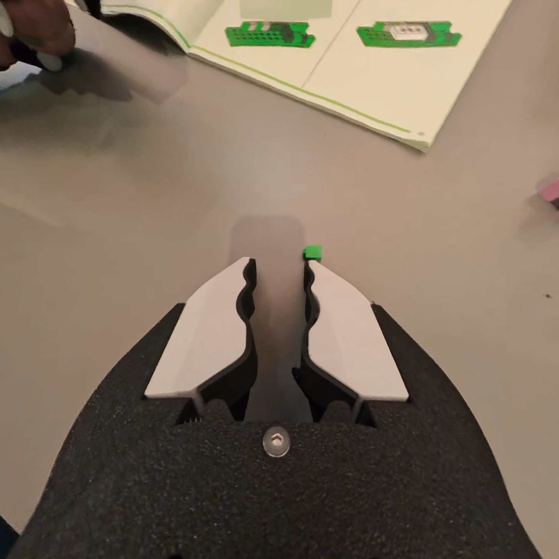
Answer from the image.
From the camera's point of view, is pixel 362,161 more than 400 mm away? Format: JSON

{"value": false}

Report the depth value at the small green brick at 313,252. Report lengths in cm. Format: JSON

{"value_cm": 14.6}

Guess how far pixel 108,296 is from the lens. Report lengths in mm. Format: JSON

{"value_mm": 158}

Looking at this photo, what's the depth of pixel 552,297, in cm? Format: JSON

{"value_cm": 13.0}

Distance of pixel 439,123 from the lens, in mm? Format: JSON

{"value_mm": 152}

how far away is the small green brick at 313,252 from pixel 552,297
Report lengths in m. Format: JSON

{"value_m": 0.134}

